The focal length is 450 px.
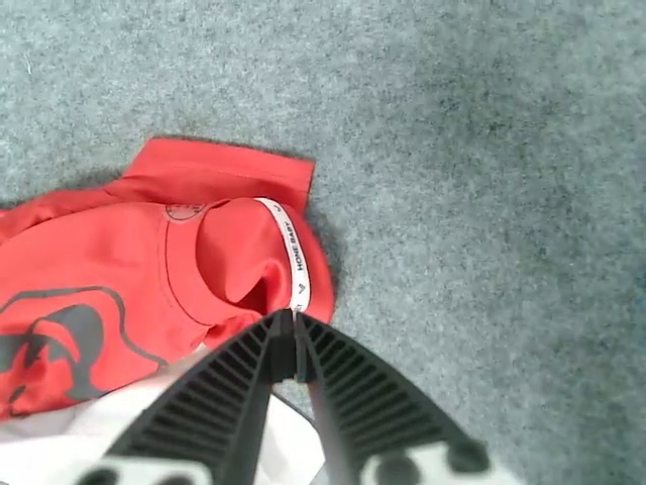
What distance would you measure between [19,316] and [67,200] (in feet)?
0.215

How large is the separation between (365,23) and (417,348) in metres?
0.187

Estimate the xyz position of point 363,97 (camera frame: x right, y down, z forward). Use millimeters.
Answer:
(24, -84, 262)

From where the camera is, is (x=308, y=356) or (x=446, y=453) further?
(x=308, y=356)

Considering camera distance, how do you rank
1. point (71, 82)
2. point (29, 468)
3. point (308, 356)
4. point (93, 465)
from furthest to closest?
1. point (71, 82)
2. point (29, 468)
3. point (308, 356)
4. point (93, 465)

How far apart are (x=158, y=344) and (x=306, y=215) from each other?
10.6cm

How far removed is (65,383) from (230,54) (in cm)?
20.8

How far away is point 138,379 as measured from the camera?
245mm

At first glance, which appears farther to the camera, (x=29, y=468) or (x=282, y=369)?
(x=29, y=468)

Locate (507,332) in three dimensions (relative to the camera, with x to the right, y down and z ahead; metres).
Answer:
(0.103, 0.049, 0.254)

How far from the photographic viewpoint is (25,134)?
11.63 inches

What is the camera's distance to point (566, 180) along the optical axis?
0.809 feet

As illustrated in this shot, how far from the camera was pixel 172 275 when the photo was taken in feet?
0.733

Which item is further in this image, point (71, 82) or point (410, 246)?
point (71, 82)

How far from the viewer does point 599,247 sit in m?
0.245

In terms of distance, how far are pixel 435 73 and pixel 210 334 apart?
190mm

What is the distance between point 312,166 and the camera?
262 mm

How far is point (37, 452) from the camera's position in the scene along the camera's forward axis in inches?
9.13

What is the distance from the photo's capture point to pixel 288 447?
0.273 metres

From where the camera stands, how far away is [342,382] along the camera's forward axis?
0.327 feet

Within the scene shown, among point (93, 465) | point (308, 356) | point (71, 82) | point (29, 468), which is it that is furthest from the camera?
point (71, 82)

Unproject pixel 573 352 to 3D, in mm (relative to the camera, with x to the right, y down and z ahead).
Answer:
(137, 59, 249)

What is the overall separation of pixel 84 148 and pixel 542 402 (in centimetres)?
31.2
